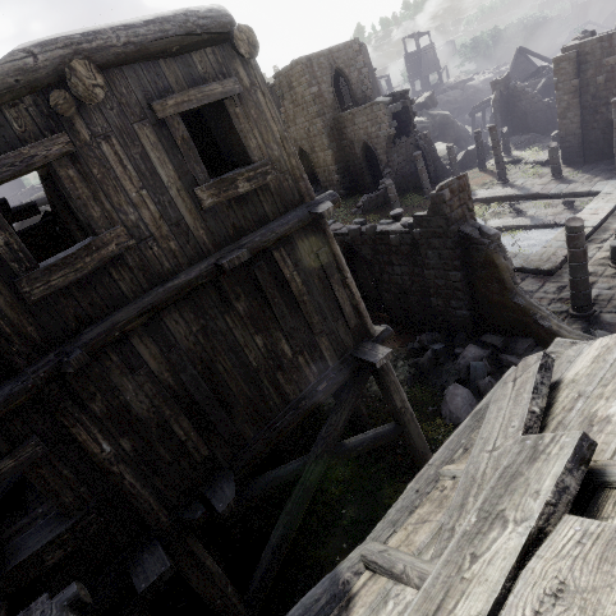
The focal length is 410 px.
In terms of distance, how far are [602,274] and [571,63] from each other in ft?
52.3

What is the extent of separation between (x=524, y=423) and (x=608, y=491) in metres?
0.84

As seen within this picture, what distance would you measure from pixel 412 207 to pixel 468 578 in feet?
93.6

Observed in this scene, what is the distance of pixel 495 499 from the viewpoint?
7.13 ft

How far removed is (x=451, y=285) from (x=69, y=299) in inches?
425

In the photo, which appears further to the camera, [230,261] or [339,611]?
[230,261]

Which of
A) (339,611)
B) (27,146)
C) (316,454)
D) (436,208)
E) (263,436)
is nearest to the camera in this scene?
(339,611)

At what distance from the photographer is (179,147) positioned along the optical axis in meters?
5.40

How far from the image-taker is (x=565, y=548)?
169cm

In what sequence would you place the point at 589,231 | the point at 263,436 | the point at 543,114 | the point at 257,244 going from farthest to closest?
the point at 543,114, the point at 589,231, the point at 263,436, the point at 257,244

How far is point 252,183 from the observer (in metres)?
6.01

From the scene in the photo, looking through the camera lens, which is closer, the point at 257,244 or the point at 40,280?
the point at 40,280

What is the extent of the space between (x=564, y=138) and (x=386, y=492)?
26.6 metres

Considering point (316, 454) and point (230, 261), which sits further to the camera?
point (316, 454)

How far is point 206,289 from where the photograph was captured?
19.1 feet

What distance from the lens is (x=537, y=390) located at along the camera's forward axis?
10.4ft

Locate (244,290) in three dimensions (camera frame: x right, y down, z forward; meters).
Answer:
(-0.94, -0.26, 6.18)

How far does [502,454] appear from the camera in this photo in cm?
273

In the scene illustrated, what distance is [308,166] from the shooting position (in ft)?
121

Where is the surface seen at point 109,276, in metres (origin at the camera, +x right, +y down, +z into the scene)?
(-2.45, -0.39, 5.12)

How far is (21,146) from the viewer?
4508 mm

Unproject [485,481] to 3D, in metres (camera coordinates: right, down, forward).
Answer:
(1.15, 1.13, 2.63)

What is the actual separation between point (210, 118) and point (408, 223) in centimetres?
769
